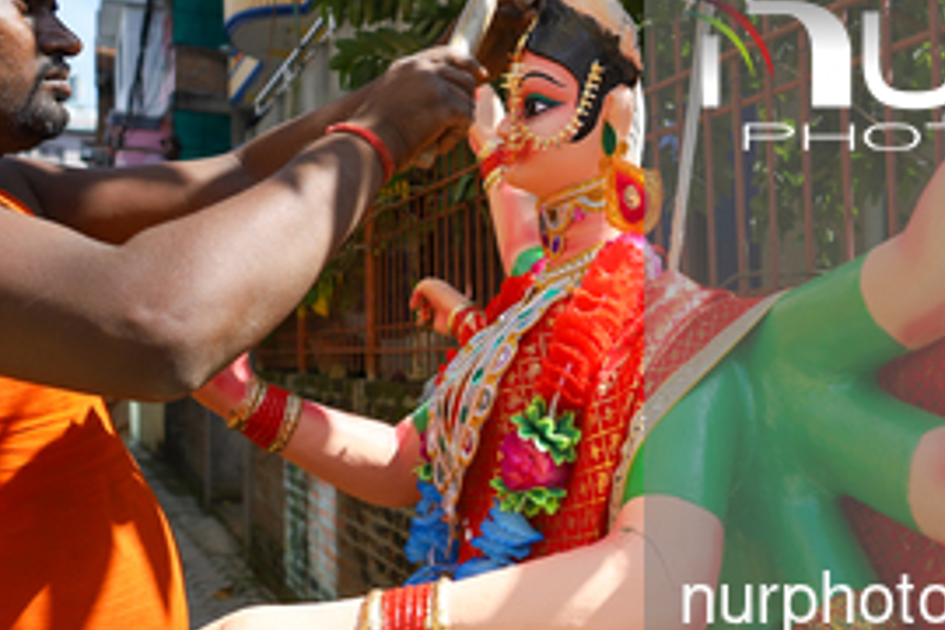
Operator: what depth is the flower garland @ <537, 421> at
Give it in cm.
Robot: 113.4
